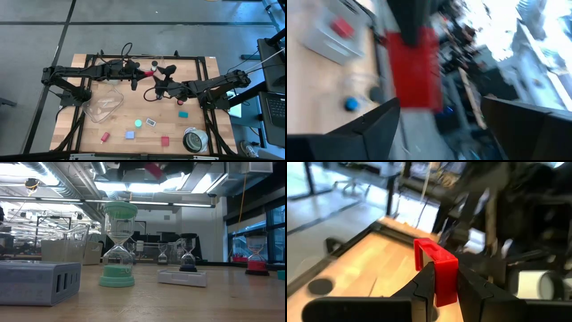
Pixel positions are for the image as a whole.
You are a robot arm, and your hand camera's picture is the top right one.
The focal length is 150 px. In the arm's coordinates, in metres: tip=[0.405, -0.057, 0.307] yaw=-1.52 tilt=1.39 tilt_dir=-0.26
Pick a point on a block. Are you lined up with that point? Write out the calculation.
Block: at (414, 68)
Spot straight below the gripper: (423, 111)
Offset right in the image ~ -0.028 m
Offset up in the image ~ 0.016 m
Image right, in the arm's axes = (cos(yaw), sin(yaw)) = (cos(-1.52), sin(-1.52)) = (0.051, -0.999)
Image up, in the arm's axes = (-sin(yaw), cos(yaw)) = (0.999, 0.051)
Move = offset right * image right + offset up * image up = -0.028 * (0.051, -0.999) + 0.016 * (0.999, 0.051) = (0.015, 0.029) m
New position = tip + move = (0.405, -0.057) + (0.015, 0.029) = (0.420, -0.028) m
Length of the move = sqrt(0.015**2 + 0.029**2) = 0.033 m
Lined up (within 0.02 m)? 0.033 >= 0.02, so no
